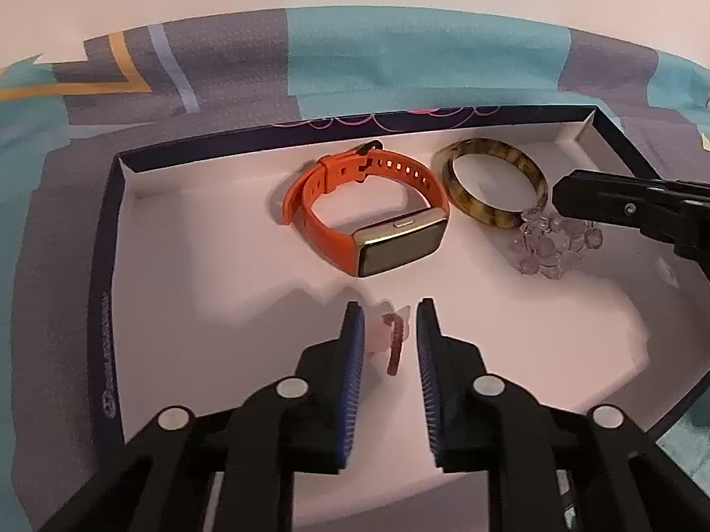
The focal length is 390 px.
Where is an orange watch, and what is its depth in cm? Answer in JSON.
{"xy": [376, 248], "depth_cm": 15.2}
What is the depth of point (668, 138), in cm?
30.4
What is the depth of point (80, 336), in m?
0.121
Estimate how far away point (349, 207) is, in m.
0.188
